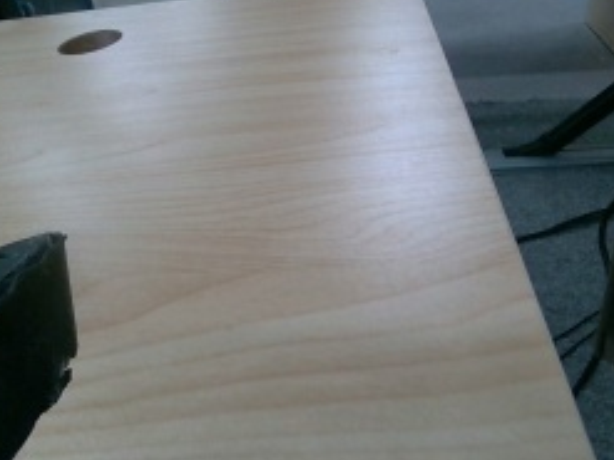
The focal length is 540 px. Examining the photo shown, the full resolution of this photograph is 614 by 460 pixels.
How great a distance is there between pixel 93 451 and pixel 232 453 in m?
0.038

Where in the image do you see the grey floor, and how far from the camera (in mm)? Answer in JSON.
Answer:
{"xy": [558, 73], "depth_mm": 1679}

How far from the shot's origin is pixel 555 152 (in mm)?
1366

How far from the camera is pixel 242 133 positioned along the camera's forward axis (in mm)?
268

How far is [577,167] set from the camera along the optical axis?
1.330 meters

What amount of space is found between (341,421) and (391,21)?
0.297 meters

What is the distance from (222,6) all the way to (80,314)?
328 mm

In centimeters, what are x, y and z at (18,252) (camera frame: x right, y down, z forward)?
(-4.3, 0.3, 7.8)

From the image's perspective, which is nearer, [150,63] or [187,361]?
[187,361]

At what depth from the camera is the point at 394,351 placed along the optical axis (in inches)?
6.24

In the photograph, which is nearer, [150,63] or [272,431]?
[272,431]

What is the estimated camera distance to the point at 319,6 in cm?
40.7

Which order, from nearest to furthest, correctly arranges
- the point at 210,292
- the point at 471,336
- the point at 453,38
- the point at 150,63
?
the point at 471,336
the point at 210,292
the point at 150,63
the point at 453,38

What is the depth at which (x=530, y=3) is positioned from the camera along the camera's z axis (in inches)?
84.69

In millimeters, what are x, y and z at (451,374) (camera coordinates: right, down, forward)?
(40, 40, 151)

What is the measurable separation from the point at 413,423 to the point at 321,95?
19.2 cm

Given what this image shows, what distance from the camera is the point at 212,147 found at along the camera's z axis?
25.9 cm

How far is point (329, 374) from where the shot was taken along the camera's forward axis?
6.09 inches
